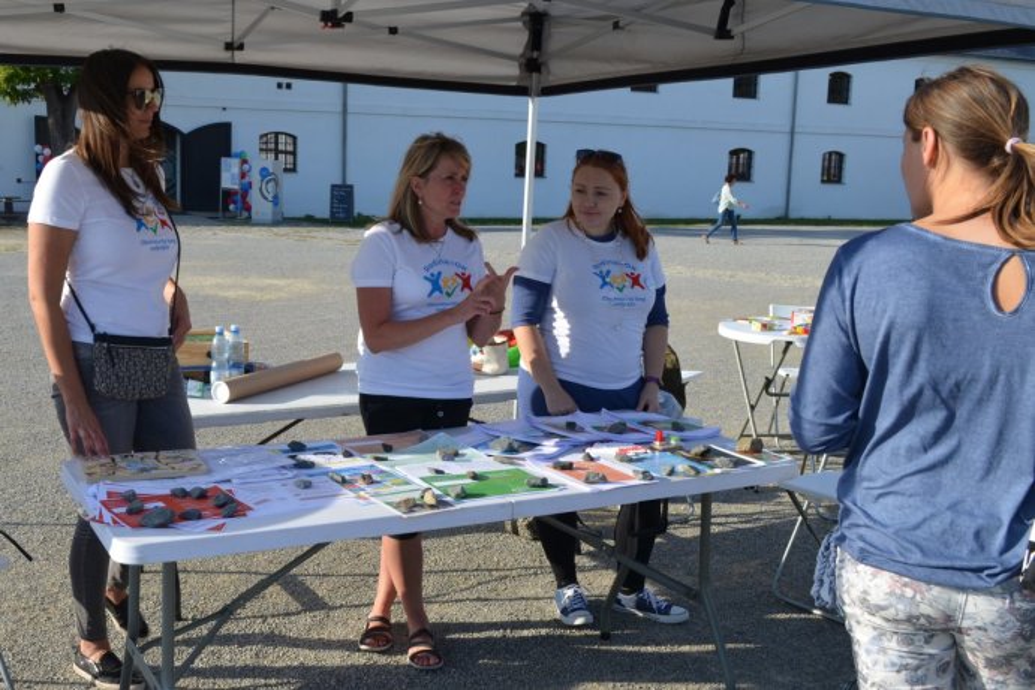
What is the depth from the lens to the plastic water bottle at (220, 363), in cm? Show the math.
Edge pixels: (218, 326), (218, 400)
Physical size across the view ≈ 29.8 cm
Apparent size = 400 - 326 = 74 px
Focal length ≈ 1120 px
Depth = focal length × physical size / apparent size = 1120 × 29.8 / 74 = 451.0 cm
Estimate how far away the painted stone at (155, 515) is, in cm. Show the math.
Edge pixels: (141, 517), (175, 517)
Physical size across the view ≈ 7.2 cm
Apparent size = 175 - 141 = 34 px
Depth = focal length × physical size / apparent size = 1120 × 7.2 / 34 = 237.2 cm
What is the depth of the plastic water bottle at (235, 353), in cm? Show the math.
Edge pixels: (235, 324), (237, 376)
Physical size across the view ≈ 21.1 cm
Apparent size = √((237 - 235)² + (376 - 324)²) = 52 px
Depth = focal length × physical size / apparent size = 1120 × 21.1 / 52 = 454.5 cm
